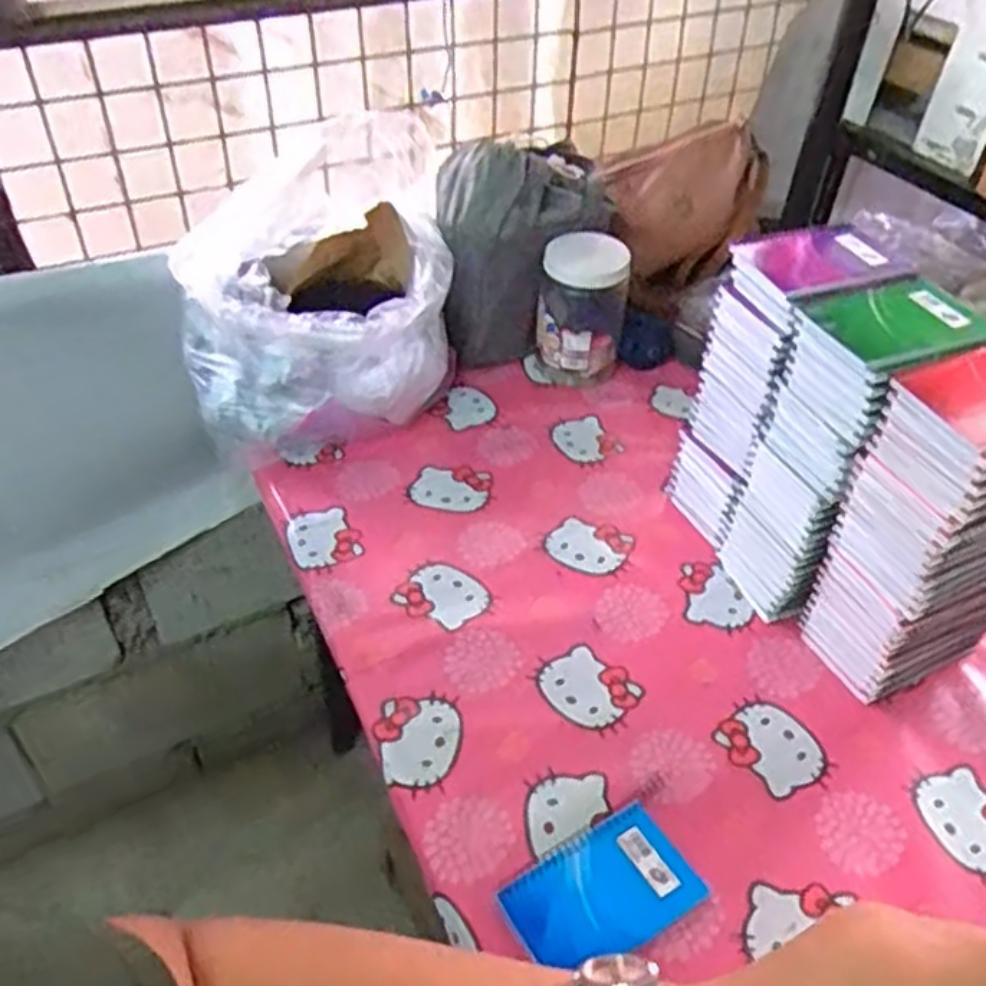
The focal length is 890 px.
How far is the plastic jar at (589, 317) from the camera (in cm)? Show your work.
Opposite edges: (590, 232), (573, 385)
Physical size ≈ 18.5 cm
Size in pixels = √((590 − 573)² + (385 − 232)²) = 154 px
Depth = focal length × physical size ÷ size in pixels = 890 × 18.5 ÷ 154 = 106.9 cm
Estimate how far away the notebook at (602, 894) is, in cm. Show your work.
Opposite edges: (524, 950), (675, 846)
Physical size ≈ 12.9 cm
Size in pixels = √((675 − 524)² + (950 − 846)²) = 183 px
Depth = focal length × physical size ÷ size in pixels = 890 × 12.9 ÷ 183 = 62.7 cm
